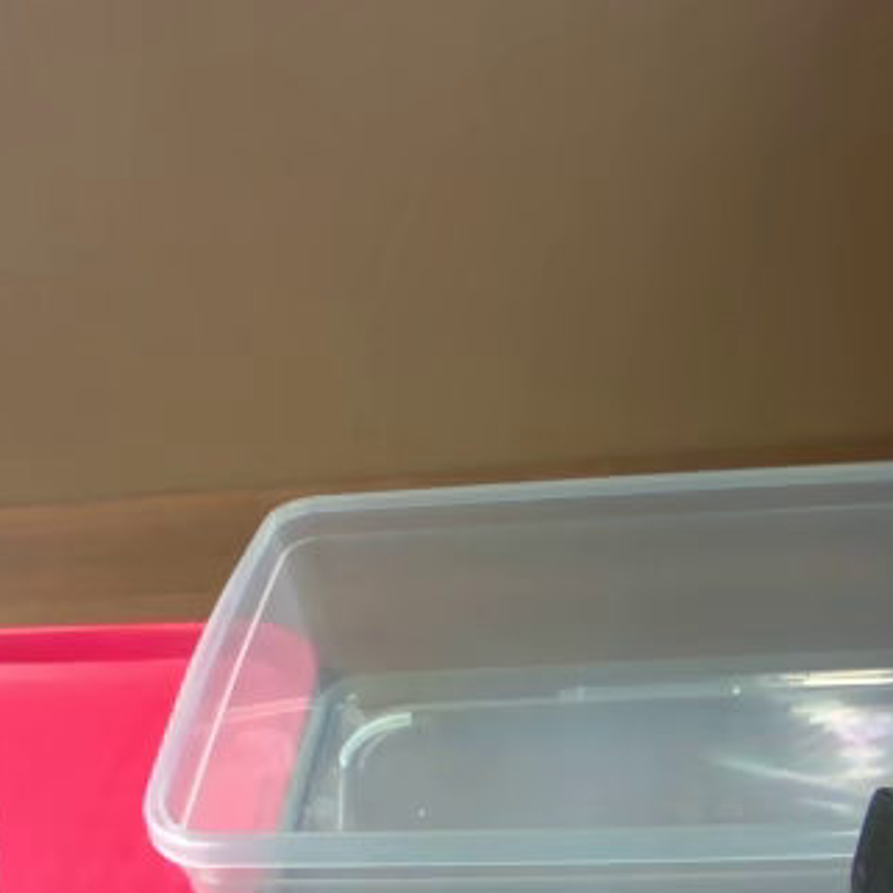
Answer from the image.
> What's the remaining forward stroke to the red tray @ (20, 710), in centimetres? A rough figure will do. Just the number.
27
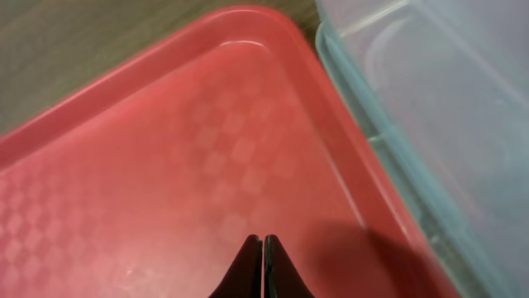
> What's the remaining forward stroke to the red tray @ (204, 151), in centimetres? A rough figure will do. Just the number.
6
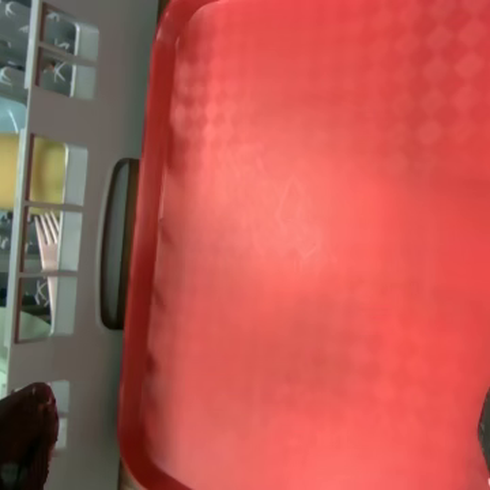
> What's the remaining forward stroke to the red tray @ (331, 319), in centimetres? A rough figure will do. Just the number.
16
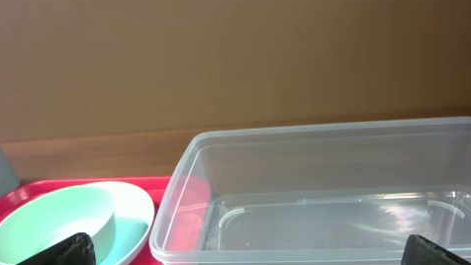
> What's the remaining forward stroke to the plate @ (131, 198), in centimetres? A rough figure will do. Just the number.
26
